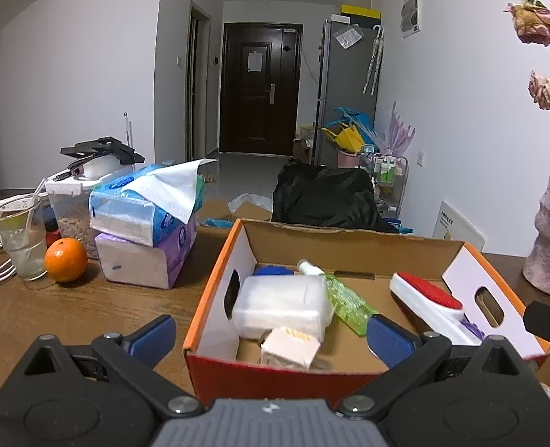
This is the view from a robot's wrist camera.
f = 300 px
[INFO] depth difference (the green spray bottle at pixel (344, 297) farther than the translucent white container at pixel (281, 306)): 0.046 m
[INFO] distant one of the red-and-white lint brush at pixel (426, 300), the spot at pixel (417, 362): the red-and-white lint brush at pixel (426, 300)
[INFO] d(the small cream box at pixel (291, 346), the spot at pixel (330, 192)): 1.256 m
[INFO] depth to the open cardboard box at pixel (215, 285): 0.249 m
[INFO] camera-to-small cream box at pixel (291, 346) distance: 0.225 m
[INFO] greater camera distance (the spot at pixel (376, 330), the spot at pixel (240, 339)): the spot at pixel (240, 339)
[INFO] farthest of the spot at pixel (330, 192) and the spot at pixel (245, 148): the spot at pixel (245, 148)
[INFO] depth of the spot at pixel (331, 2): 3.481 m
